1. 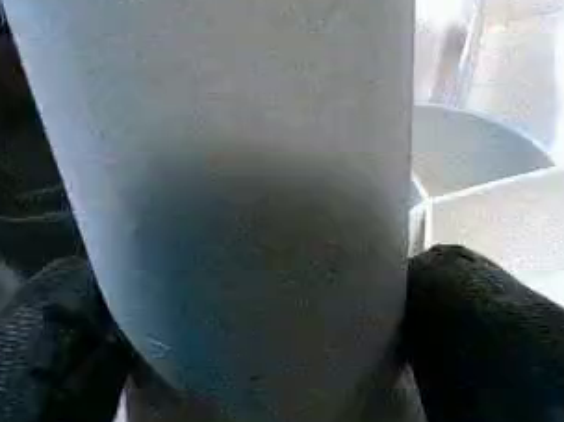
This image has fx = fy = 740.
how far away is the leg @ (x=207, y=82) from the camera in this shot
2.6 inches from the camera.
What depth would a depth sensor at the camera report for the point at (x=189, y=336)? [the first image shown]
Depth: 3.3 inches.
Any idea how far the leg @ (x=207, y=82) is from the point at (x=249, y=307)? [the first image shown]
Best guess: 1.1 inches.
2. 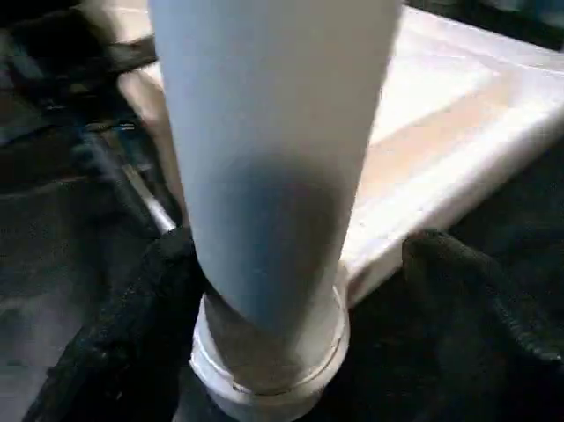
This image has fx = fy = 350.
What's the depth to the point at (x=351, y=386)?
I'd say 6.4 inches.
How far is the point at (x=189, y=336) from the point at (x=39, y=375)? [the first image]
That's roughly 0.7 inches.
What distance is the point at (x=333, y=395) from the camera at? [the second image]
That's 6.3 inches.
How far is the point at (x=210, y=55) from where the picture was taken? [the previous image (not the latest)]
I'd estimate 2.5 inches.
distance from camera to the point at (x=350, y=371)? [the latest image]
6.6 inches, roughly.
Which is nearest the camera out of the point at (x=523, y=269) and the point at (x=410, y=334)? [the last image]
The point at (x=410, y=334) is in front.
